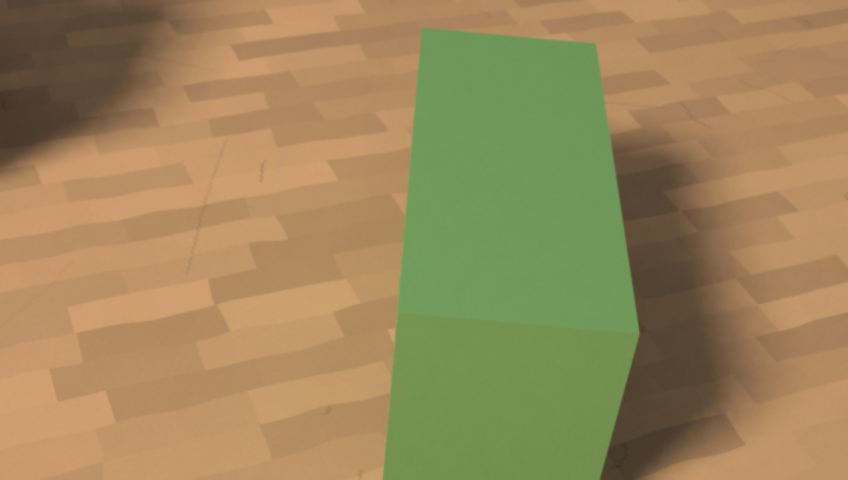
1. which is deeper the block seen at (509, 267) or the spot at (529, 94)
Answer in a sentence.
Of the block seen at (509, 267) and the spot at (529, 94), the one sitting further away is the spot at (529, 94).
2. Could you estimate how far the spot at (234, 75) is from the camera, in inches? No need to be exact. Answer in a sentence.
Seen from the camera, the spot at (234, 75) lies at a depth of 14 inches.
3. In this image, which is closer: the spot at (449, 304) or the spot at (704, 115)? Answer in a sentence.
From the camera's viewpoint, the closer of the spot at (449, 304) and the spot at (704, 115) is the spot at (449, 304).
4. Could you estimate how far the spot at (376, 466) is from the camera, in inches? No need to be exact. Answer in a sentence.
The camera is separated from the spot at (376, 466) by 10 inches.
5. Give the 3D distance separating the block seen at (509, 267) and the spot at (234, 75). Give it in inches. No need to be exact. Answer in a sentence.
The block seen at (509, 267) and the spot at (234, 75) sit about 7 inches from each other.
6. Range to the spot at (578, 464), in inches? No need to be exact. Answer in a sentence.
Measured from the camera, the spot at (578, 464) is 9 inches away.
7. Can you tell if the spot at (576, 415) is more than 4 inches away from the camera?
Yes.
